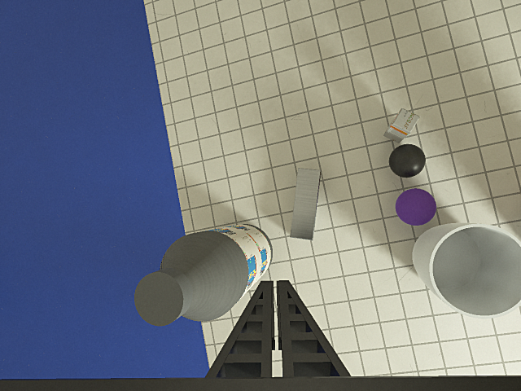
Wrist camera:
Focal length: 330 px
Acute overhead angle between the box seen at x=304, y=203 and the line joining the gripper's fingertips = 81 degrees
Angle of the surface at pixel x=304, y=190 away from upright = 90 degrees
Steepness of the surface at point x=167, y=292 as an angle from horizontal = 0 degrees
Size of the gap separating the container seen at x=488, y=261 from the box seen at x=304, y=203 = 10 cm
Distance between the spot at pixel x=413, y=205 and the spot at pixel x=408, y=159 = 5 cm
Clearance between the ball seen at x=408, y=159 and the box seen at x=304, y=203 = 7 cm
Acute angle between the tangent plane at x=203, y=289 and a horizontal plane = 64 degrees
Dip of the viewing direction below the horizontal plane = 79 degrees
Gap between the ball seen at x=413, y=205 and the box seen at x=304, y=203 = 8 cm
